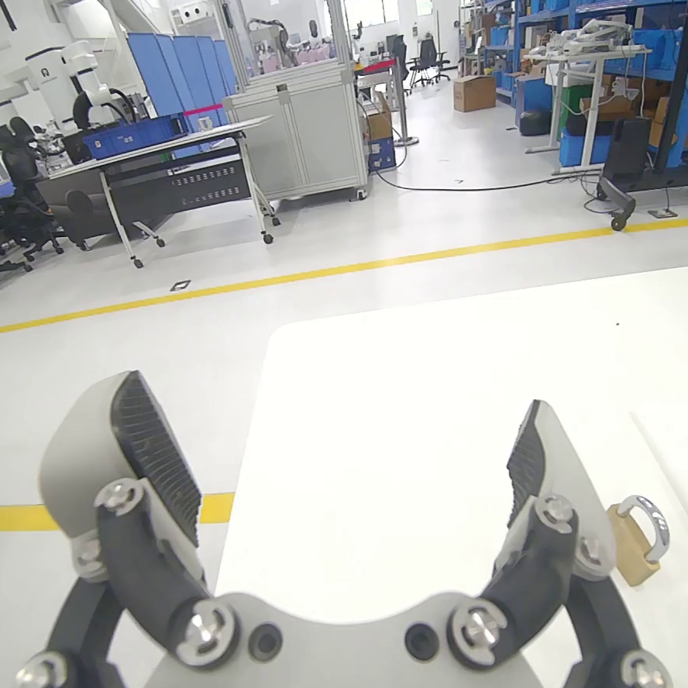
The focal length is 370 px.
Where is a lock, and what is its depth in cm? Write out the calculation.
Pixel: (634, 541)
Edge pixels: (632, 495), (648, 577)
Apparent size = √((648 − 632)² + (577 − 495)²) = 84 px
Actual size ≈ 5.1 cm
Depth = focal length × actual size / apparent size = 370 × 5.1 / 84 = 22.5 cm
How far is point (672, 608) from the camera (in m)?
0.221
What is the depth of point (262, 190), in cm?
293.0
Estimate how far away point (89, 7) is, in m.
3.925
